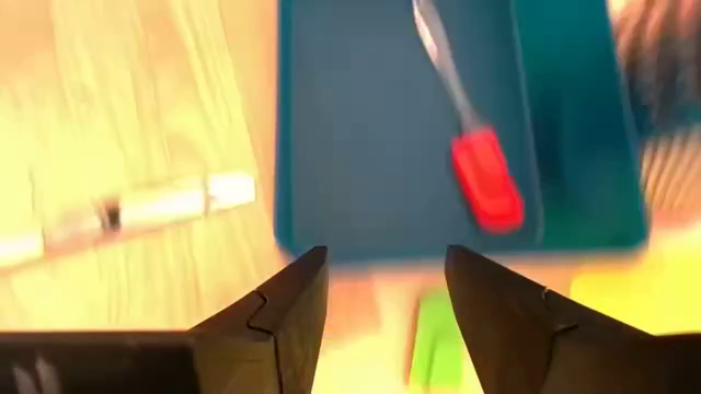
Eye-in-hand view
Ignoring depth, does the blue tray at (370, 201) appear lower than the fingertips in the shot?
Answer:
No.
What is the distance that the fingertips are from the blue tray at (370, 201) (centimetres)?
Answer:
It's 11.4 cm.
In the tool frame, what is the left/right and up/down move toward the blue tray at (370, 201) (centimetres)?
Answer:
Shift 0.1 cm right and 2.4 cm down.
